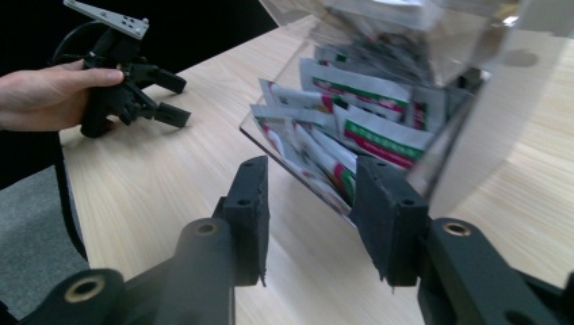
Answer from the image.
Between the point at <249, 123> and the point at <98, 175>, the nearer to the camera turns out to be the point at <249, 123>.
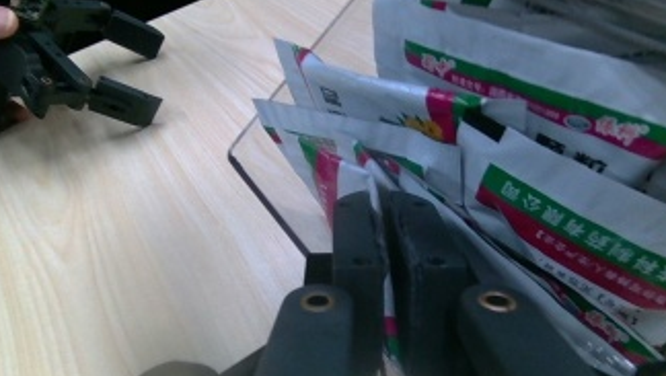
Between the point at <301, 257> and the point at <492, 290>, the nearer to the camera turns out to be the point at <492, 290>.
